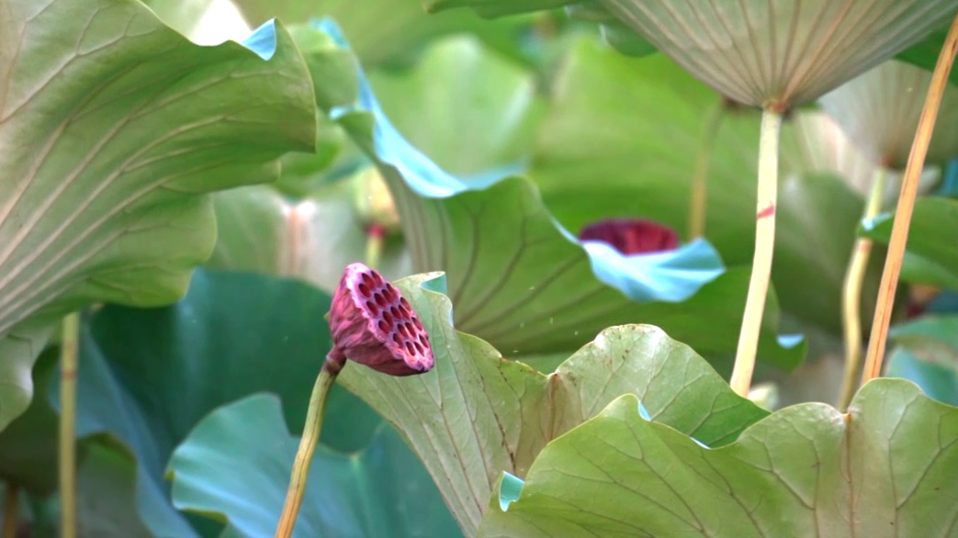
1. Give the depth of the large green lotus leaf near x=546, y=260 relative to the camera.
Maybe 172 centimetres.
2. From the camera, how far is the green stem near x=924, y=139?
Around 138 centimetres.
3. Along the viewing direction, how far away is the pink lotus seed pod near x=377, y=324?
I'd say 123 centimetres.
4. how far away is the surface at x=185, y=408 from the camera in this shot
The depth is 190 centimetres.
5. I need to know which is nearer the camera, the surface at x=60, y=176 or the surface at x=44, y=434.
The surface at x=60, y=176, it seems.
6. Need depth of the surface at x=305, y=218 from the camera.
216 centimetres from the camera.
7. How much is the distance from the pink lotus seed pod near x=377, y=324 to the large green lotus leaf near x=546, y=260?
I'd say 51 centimetres.
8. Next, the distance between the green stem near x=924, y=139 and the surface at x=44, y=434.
Roughly 94 centimetres in a straight line.
